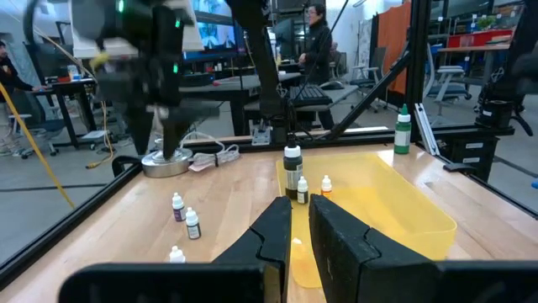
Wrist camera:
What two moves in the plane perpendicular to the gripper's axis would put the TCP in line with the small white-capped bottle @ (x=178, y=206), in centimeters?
left 16.4 cm; down 17.8 cm

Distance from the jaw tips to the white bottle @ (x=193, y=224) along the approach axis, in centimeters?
24.5 cm

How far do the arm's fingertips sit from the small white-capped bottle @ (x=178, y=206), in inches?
15.0 in

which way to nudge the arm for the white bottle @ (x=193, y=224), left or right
left

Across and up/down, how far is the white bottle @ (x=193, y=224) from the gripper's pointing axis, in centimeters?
left 12.6 cm; down 17.9 cm

